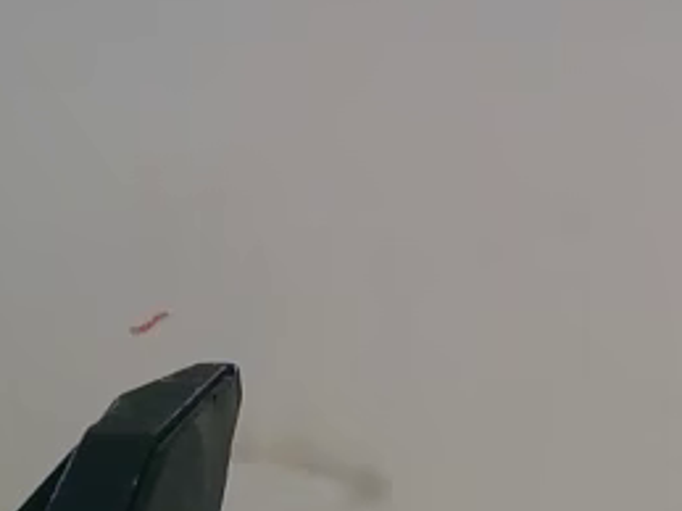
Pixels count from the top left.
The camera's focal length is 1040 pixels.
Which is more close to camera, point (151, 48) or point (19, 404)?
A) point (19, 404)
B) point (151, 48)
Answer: A
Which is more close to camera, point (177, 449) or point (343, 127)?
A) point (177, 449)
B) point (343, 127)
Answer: A
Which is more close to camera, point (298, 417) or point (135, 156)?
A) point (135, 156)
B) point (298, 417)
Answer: B
